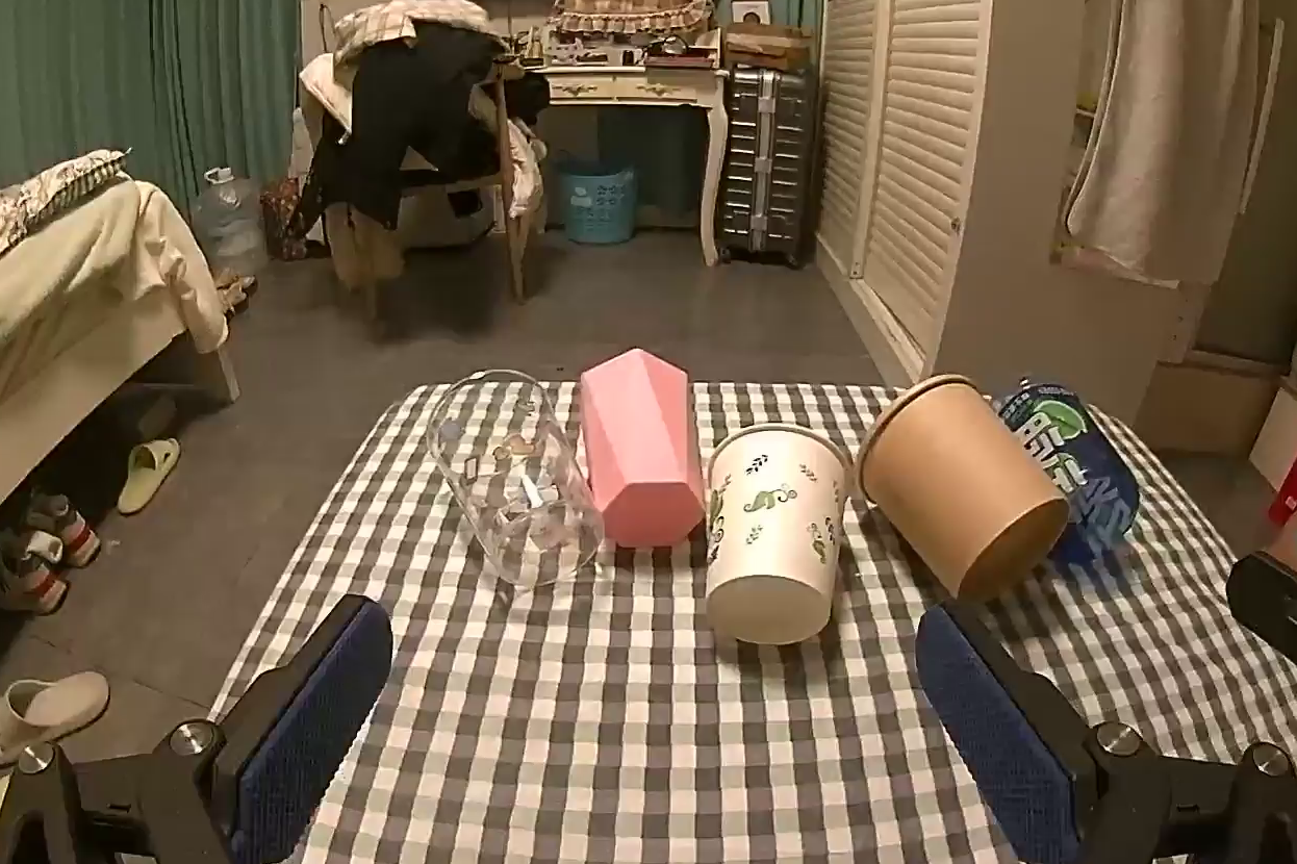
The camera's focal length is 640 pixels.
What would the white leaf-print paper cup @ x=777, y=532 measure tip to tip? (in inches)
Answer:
I'd say 4.0in.
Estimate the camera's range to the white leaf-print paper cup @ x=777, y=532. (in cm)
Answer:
Estimated at 25.5cm.
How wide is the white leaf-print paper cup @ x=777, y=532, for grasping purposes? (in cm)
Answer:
That'd be about 6.0cm.
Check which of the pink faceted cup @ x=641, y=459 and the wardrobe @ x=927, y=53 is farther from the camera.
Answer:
Probably the wardrobe.
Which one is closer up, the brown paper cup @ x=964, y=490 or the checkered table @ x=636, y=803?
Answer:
The checkered table.
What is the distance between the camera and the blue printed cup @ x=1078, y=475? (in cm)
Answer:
27.9cm, roughly.
